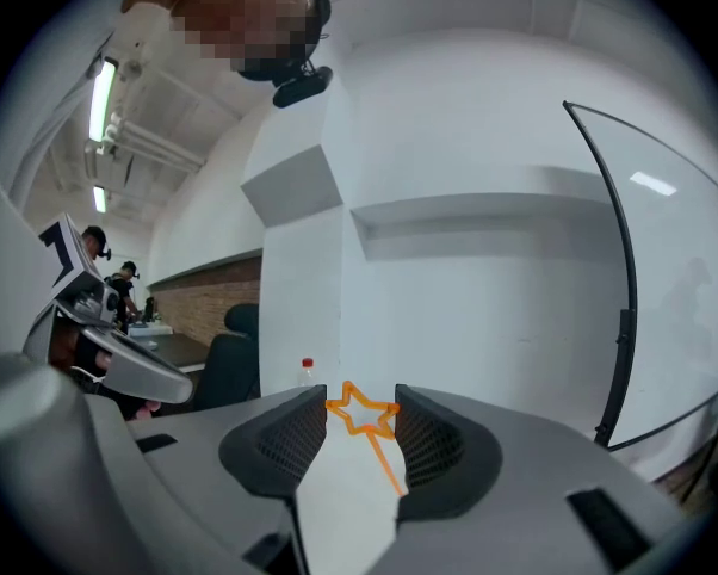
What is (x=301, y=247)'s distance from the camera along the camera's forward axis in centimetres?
59.7

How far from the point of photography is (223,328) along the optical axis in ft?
3.59

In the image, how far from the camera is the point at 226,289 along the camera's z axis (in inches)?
43.57

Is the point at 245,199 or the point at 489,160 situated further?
the point at 245,199

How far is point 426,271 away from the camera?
1.921 feet

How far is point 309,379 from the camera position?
0.45 meters

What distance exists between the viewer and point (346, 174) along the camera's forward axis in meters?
0.55

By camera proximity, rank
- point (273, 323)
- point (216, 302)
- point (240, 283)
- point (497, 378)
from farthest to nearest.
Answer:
point (216, 302) → point (240, 283) → point (273, 323) → point (497, 378)

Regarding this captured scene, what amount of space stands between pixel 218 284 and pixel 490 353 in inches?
64.21

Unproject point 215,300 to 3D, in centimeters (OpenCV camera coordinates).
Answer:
(-109.9, 8.6, 116.6)

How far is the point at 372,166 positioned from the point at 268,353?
75.5cm

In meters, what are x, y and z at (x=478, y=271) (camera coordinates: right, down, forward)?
(0.384, -0.054, 0.517)

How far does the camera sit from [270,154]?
524 millimetres

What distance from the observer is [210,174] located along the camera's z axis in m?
1.29

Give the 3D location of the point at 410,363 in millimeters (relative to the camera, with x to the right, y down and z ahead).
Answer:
(175, 255, 566)

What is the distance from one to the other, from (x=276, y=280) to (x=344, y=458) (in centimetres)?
61.1

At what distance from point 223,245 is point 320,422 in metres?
1.21

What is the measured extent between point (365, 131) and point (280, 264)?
23.26 inches

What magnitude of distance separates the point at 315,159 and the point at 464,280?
58.8cm

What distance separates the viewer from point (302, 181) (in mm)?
521

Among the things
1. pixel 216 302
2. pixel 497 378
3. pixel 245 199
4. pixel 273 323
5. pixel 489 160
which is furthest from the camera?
pixel 216 302

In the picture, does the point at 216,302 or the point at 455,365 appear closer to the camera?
the point at 455,365

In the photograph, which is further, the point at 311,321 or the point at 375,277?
the point at 375,277
